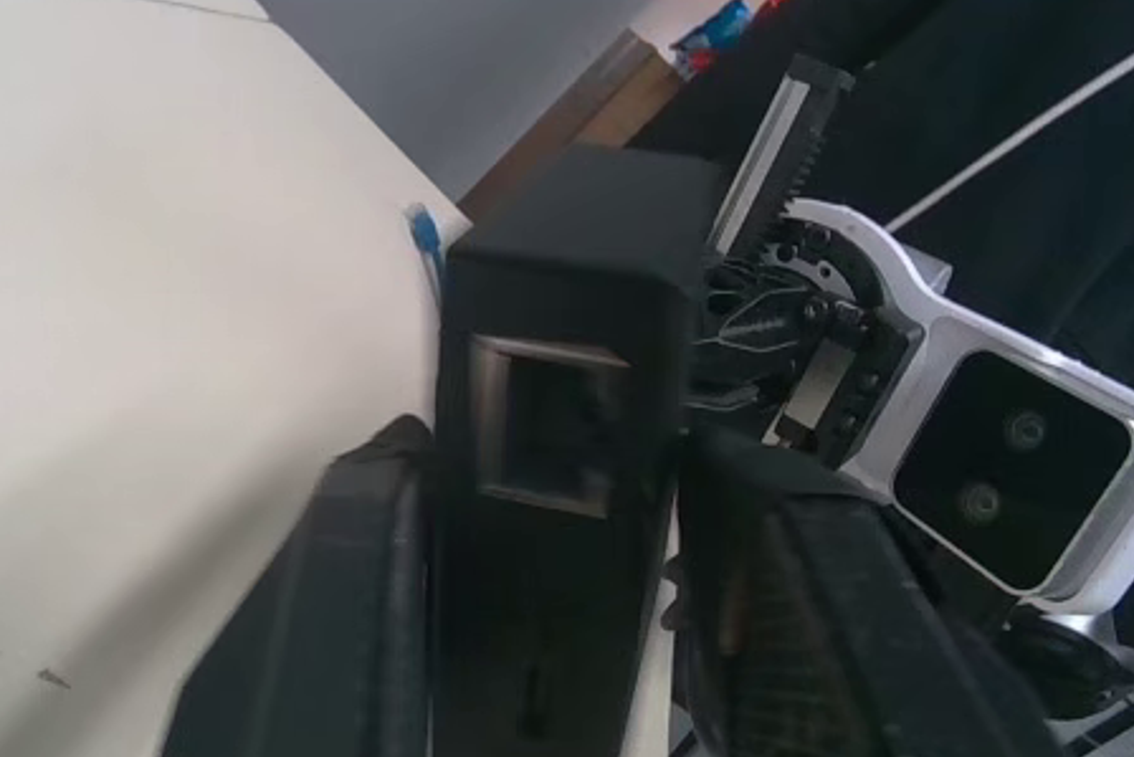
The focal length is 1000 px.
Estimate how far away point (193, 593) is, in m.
0.233
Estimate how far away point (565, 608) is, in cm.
9.1
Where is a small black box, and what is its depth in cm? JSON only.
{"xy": [568, 305], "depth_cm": 8.1}
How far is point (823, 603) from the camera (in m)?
0.065
